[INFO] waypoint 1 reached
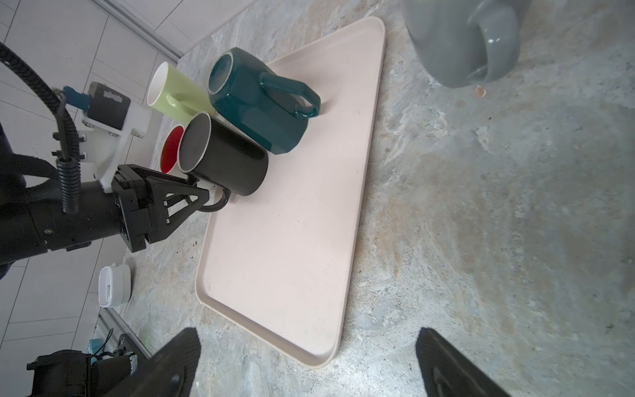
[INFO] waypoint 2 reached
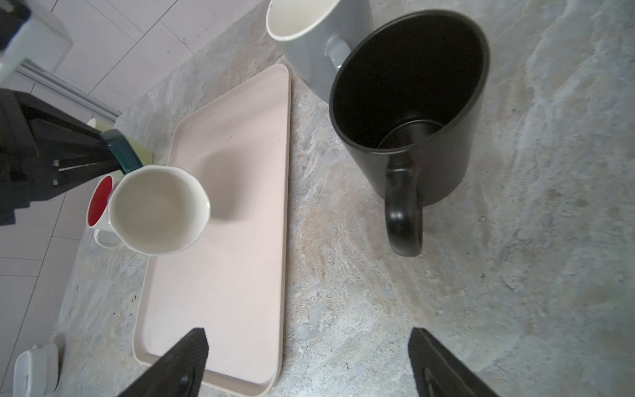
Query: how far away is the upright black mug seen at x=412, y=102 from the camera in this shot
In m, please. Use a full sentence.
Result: The picture puts the upright black mug seen at x=412, y=102 at a depth of 0.183 meters.
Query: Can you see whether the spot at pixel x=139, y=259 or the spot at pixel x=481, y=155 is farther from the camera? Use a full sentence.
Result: As for the spot at pixel x=139, y=259 and the spot at pixel x=481, y=155, the farther away is the spot at pixel x=139, y=259.
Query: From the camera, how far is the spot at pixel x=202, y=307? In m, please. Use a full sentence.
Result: Measured from the camera, the spot at pixel x=202, y=307 is 0.293 meters away.
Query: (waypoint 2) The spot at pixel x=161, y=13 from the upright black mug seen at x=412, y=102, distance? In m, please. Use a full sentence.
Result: A string stretched from the spot at pixel x=161, y=13 to the upright black mug seen at x=412, y=102 would measure 0.576 meters.
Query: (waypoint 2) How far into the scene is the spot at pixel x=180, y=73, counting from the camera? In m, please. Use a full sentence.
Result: The camera depth at the spot at pixel x=180, y=73 is 0.540 meters.
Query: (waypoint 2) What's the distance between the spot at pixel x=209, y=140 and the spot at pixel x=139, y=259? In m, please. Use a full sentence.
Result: The direct distance between the spot at pixel x=209, y=140 and the spot at pixel x=139, y=259 works out to 0.247 meters.
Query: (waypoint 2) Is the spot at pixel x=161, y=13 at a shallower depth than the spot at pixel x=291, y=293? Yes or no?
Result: no
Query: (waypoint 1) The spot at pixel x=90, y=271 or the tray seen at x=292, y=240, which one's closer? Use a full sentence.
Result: Between the tray seen at x=292, y=240 and the spot at pixel x=90, y=271, the lens is nearest to the tray seen at x=292, y=240.
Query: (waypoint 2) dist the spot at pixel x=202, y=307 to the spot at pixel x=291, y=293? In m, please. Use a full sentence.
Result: distance from the spot at pixel x=202, y=307 to the spot at pixel x=291, y=293 is roughly 0.140 meters
